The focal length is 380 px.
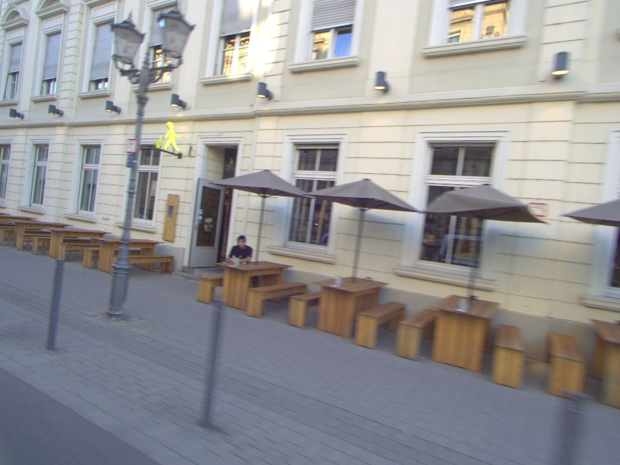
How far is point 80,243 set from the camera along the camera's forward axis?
11.7 meters

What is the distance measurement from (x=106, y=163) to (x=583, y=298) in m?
12.8

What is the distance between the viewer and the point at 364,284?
21.5 ft

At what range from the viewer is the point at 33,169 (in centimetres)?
1470

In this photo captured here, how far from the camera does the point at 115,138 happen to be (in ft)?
39.7

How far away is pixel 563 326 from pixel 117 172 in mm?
11982

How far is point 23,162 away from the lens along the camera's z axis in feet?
48.6

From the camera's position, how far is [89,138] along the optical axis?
1284cm

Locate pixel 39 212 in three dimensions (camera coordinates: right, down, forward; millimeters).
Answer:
(-9431, -670, 13820)

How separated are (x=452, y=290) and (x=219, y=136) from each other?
667 centimetres

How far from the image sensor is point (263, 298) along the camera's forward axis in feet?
21.7

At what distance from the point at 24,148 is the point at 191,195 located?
9.00 metres

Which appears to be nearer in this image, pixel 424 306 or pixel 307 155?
pixel 424 306

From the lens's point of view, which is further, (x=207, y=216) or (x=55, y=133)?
(x=55, y=133)

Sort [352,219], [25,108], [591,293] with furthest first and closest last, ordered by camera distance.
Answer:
[25,108], [352,219], [591,293]

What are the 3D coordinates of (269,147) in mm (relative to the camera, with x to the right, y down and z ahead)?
(-901, -1836, 8746)

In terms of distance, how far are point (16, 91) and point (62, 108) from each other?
4.34 metres

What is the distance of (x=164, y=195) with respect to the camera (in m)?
10.8

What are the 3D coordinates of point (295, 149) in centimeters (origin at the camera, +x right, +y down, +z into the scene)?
(-31, -178, 860)

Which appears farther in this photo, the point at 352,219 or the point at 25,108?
the point at 25,108

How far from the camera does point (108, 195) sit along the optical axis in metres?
12.1

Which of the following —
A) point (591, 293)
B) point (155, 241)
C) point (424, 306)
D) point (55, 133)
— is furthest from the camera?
point (55, 133)

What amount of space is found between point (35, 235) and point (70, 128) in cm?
370
